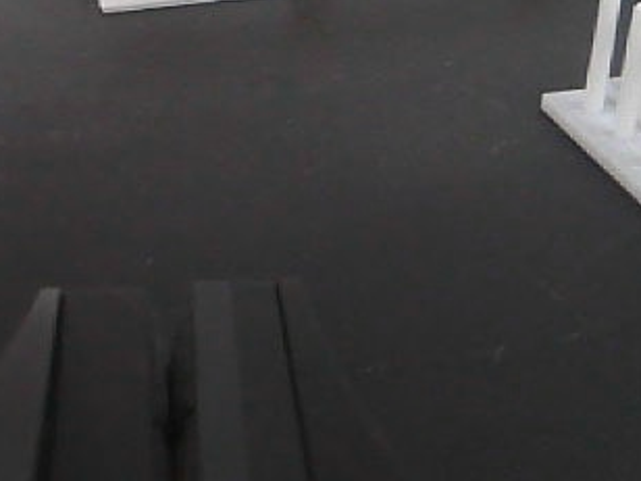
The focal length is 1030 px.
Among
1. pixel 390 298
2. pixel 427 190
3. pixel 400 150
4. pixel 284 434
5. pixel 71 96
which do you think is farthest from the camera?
pixel 71 96

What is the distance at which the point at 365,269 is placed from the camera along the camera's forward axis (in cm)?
44.0

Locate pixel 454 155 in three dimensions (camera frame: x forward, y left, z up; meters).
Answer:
(0.518, -0.065, 0.042)

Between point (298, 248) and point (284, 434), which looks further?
point (298, 248)

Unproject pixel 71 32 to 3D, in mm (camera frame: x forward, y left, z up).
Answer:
(642, 160, 134)

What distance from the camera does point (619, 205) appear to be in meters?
0.483

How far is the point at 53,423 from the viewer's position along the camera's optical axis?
3.55 inches

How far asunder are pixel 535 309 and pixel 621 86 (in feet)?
0.522

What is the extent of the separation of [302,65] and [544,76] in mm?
134

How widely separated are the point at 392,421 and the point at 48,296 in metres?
0.271

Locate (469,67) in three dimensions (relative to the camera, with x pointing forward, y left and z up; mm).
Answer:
(600, -85, 99)

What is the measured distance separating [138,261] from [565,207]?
0.627 feet

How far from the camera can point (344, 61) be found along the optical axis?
0.604m

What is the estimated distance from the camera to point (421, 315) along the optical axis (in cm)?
41.6

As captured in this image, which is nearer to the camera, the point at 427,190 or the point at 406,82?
the point at 427,190

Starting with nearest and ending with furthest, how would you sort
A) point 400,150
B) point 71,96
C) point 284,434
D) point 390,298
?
point 284,434
point 390,298
point 400,150
point 71,96

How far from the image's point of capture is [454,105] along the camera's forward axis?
56.1 cm

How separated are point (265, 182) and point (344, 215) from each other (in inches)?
1.82

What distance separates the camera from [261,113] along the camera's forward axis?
55.2 centimetres

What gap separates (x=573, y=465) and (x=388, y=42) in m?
0.332

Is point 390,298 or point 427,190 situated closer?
point 390,298

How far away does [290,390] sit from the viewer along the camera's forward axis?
0.095m

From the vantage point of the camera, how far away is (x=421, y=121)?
0.547 m
